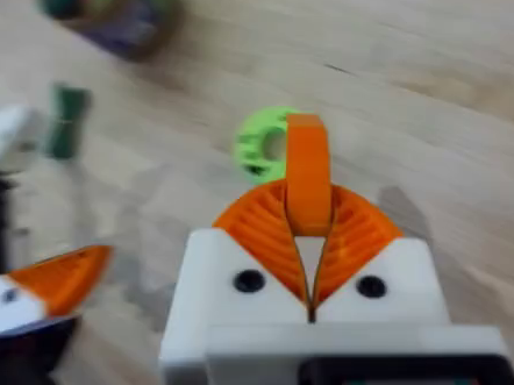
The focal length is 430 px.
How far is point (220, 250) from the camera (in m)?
0.153
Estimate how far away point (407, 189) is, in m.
0.417
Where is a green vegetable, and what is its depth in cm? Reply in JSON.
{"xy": [66, 120], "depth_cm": 57.2}
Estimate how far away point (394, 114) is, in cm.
44.5
